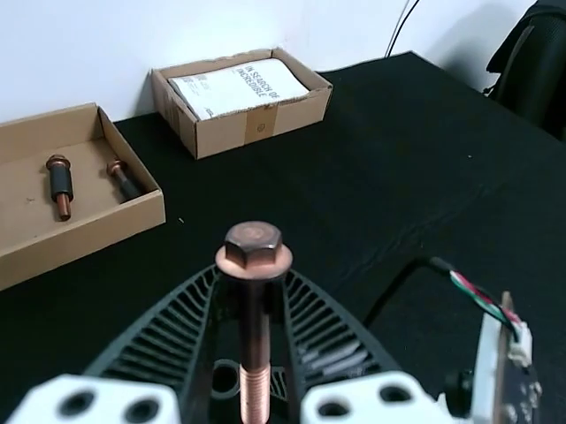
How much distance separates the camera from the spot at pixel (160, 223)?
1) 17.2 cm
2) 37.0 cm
2
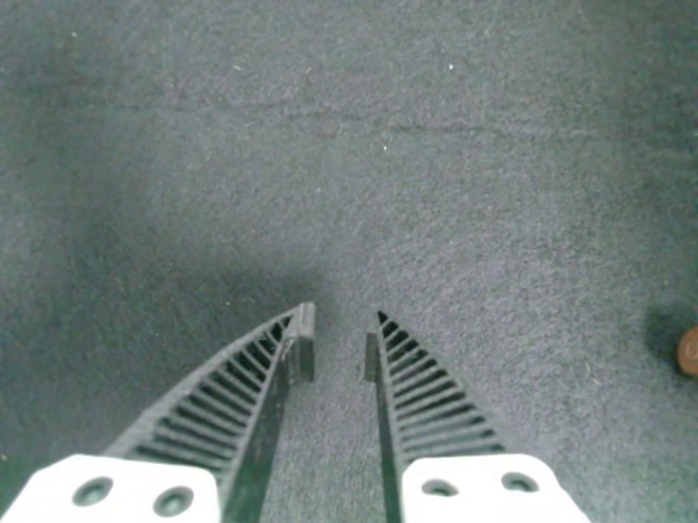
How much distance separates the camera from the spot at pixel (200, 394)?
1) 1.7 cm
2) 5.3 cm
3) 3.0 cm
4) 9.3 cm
4
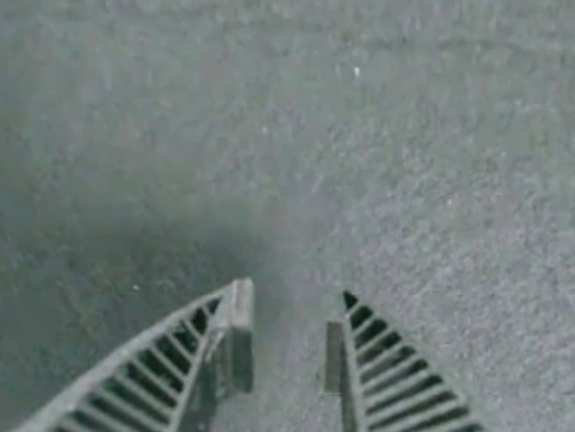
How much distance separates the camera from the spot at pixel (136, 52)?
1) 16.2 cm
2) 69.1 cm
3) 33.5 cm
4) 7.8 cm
1
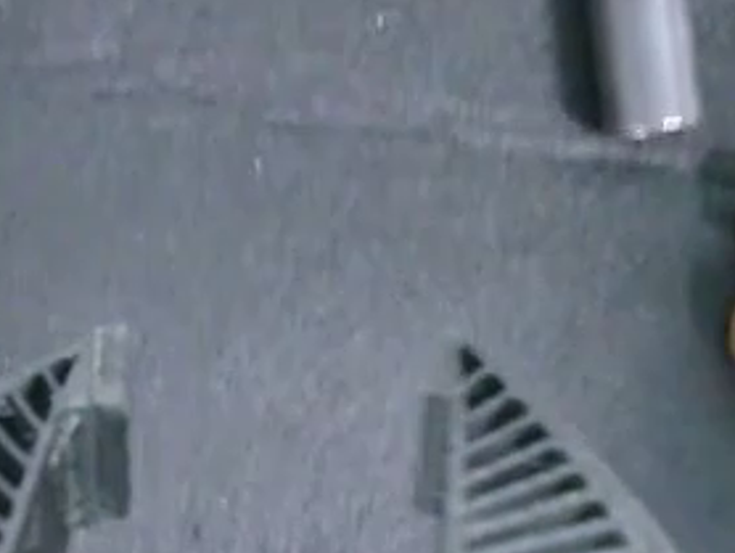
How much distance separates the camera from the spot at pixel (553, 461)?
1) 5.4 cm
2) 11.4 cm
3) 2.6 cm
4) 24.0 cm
2
